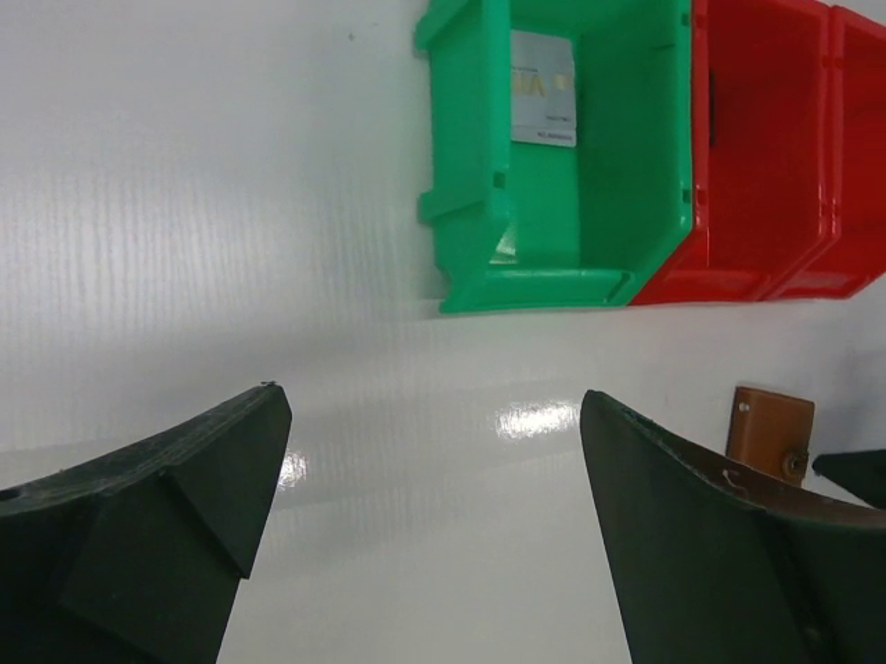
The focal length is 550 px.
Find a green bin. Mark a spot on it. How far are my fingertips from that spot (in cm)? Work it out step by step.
Where the fingertips would meet: pixel (431, 391), depth ≈ 15.0 cm
Green bin: pixel (540, 224), depth ≈ 32.2 cm
Forward = object depth - fingertip depth = 32.2 - 15.0 = 17.2 cm
Right of the fingertips ≈ 5.9 cm
Down from the fingertips ≈ -7.9 cm
Straight-line distance = sqrt(forward^2 + right^2 + down^2) = sqrt(17.2^2 + 5.9^2 + (-7.9)^2) = 19.8 cm
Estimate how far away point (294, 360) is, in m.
0.26
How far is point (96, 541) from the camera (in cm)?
7.0
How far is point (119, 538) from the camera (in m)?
0.07
